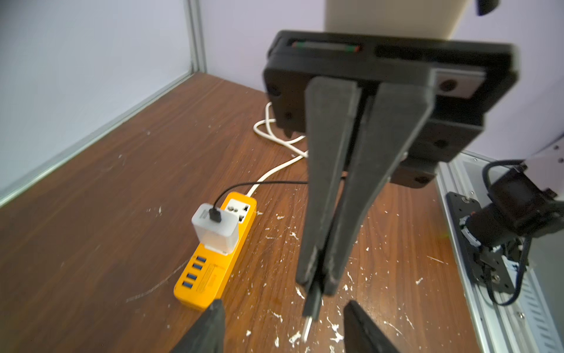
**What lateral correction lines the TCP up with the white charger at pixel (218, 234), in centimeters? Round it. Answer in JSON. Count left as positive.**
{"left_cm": 7}

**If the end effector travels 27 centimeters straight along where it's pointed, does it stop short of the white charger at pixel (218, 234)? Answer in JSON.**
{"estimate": false}

